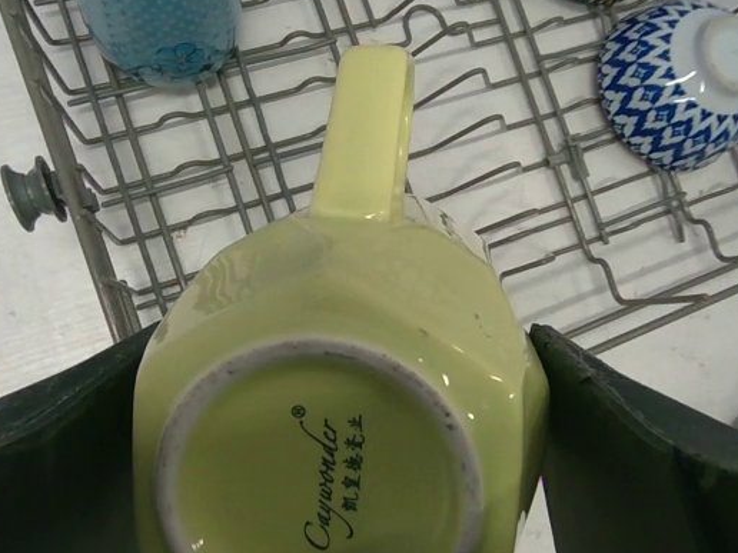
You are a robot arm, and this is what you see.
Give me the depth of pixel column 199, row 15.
Approximately 0.287 metres.
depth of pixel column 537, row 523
The camera is 0.378 metres from pixel column 537, row 523.
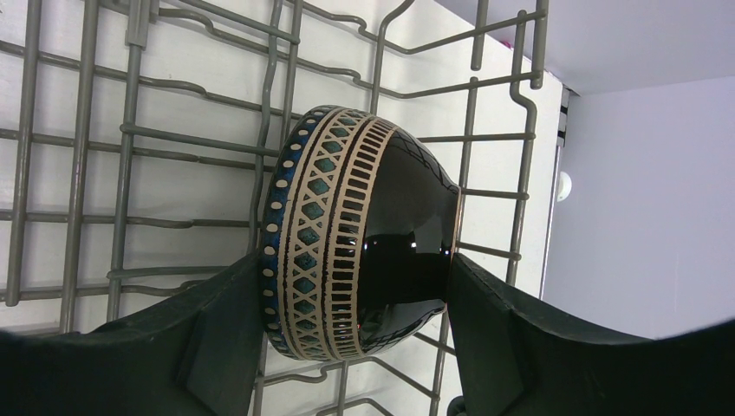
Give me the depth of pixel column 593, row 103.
Approximately 0.453 metres.
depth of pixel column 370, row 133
The camera is 0.129 metres from pixel column 370, row 133.
